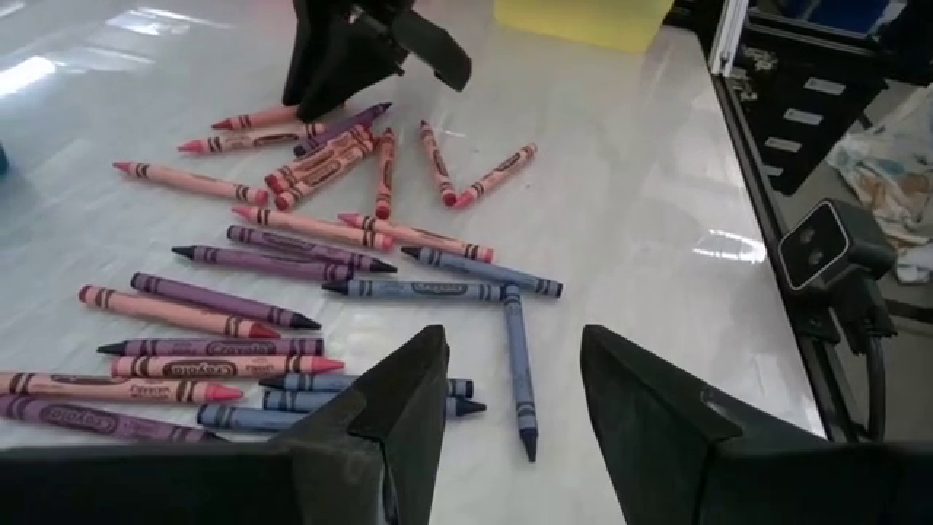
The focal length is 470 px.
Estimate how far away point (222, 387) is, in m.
0.19
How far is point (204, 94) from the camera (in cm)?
34.8
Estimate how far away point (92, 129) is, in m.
0.30
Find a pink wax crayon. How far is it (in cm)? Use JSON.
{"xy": [190, 181], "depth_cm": 27.4}
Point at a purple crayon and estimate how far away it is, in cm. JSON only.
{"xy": [147, 283], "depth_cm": 22.2}
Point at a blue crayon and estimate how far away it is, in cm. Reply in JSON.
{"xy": [439, 260], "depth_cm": 26.0}
